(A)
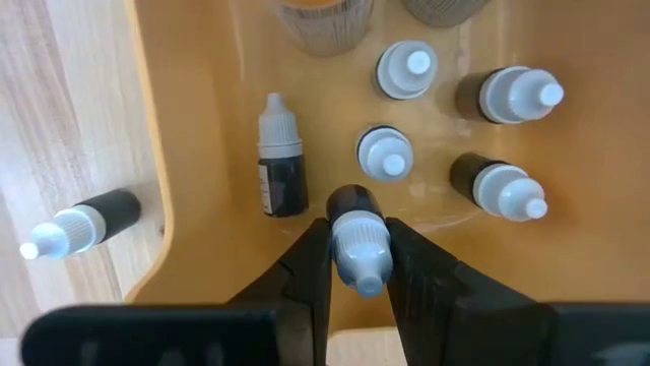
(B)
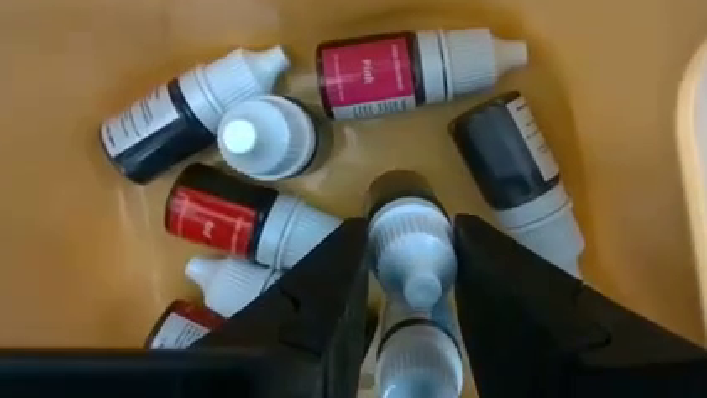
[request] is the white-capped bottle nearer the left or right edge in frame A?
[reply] right
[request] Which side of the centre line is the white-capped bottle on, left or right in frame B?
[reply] left
